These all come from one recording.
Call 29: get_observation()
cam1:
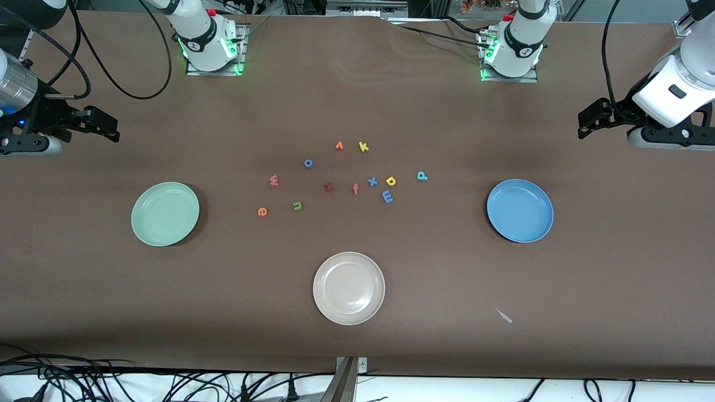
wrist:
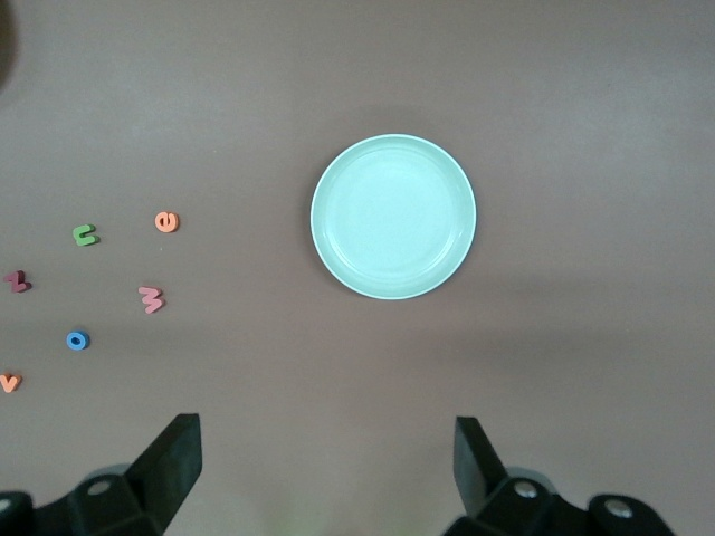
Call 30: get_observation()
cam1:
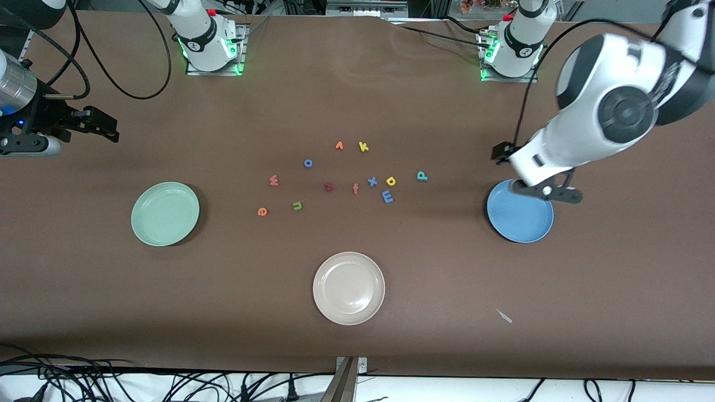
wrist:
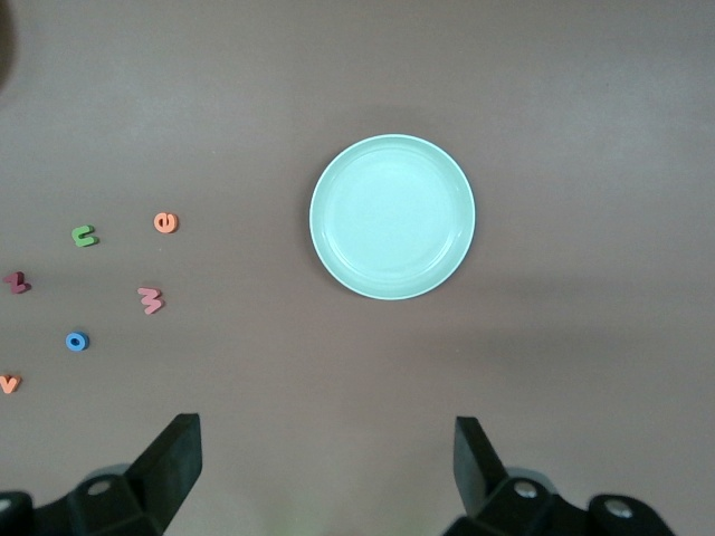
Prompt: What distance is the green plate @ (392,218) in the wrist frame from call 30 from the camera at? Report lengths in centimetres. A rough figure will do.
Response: Approximately 54 cm.

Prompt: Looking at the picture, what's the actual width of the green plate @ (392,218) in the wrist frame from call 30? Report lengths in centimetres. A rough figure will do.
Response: Approximately 20 cm.

